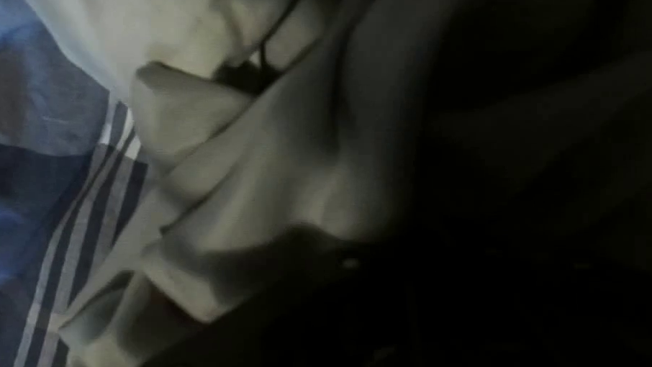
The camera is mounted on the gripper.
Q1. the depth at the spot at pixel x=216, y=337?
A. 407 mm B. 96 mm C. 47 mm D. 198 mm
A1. B.

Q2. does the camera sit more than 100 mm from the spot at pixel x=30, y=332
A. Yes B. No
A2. A.

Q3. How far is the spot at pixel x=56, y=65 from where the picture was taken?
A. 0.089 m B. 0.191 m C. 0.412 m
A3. B.

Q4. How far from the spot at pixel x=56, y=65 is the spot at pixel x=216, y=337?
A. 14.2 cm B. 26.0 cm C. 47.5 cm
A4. A.

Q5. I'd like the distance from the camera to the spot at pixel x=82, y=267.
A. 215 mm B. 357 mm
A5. A.

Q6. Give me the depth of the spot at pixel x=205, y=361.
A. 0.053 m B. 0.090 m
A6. B.

